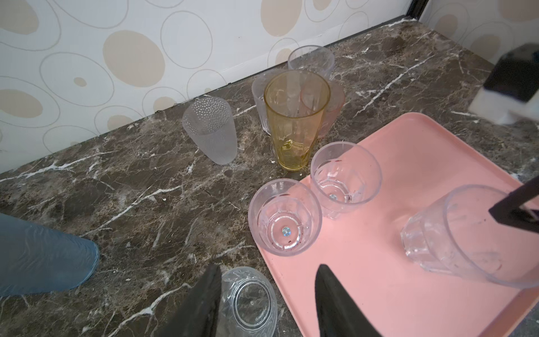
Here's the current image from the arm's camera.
The arm sets a ruler down so it separates the frosted whitish dimpled tumbler at (208,120) from the tall amber-yellow translucent tumbler at (292,132). Which side of the ruler is the frosted whitish dimpled tumbler at (208,120) on in the image, right or left?
a: left
b: right
-> a
Going sideways from the right border of the picture to the tall amber-yellow translucent tumbler at (292,132), would the path cross the frosted whitish dimpled tumbler at (208,120)'s horizontal position?
a: yes
b: no
-> b
Scanning the photo from its right edge to its left, does the centre come before or after the salmon-pink rectangular tray at (412,302)?
a: before
b: after
-> b
Suppose the salmon-pink rectangular tray at (412,302) gets flicked horizontally so it crosses the whole picture before leaving. Does it go right or left?
a: right
b: left
-> b
